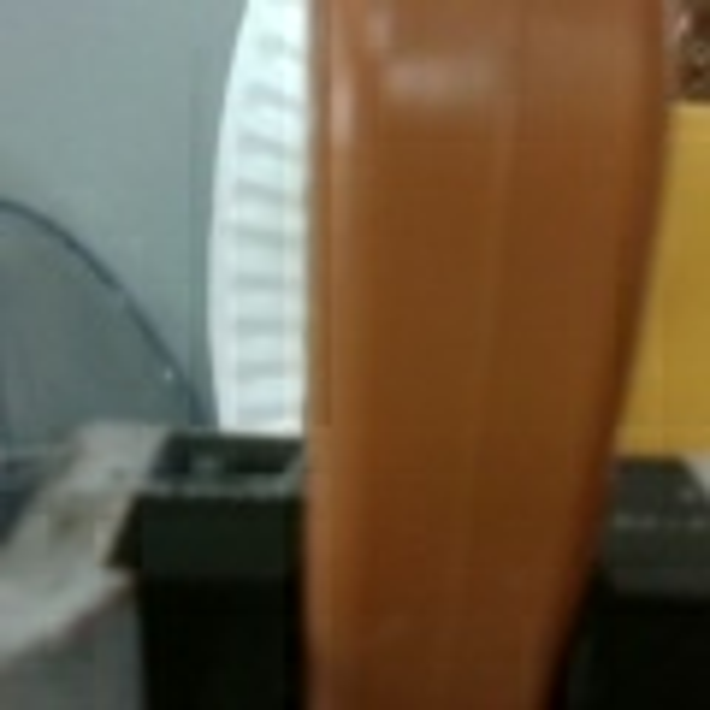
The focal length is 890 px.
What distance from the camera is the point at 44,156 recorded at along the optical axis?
245 millimetres

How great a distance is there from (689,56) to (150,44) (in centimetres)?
14.3

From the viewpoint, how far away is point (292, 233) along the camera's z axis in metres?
0.173

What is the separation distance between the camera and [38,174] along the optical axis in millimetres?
248

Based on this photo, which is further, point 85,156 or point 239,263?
point 85,156

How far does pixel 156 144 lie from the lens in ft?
0.728

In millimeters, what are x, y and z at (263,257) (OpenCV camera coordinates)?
(-24, -25, 176)

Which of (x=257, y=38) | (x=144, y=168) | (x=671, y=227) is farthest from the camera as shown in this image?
(x=144, y=168)

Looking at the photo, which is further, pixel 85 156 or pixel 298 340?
pixel 85 156

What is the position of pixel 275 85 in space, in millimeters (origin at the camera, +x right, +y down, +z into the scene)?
(-20, -55, 167)

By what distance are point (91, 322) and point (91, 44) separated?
69 mm

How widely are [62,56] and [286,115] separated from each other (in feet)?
0.317

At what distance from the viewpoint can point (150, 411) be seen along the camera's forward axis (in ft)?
0.740

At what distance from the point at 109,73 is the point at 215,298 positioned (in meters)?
0.081

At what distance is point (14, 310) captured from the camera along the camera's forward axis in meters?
0.255

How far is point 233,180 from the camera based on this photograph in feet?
0.575

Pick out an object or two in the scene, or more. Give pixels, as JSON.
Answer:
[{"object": "toast square", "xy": [476, 357]}]

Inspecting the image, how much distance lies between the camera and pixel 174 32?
209 millimetres
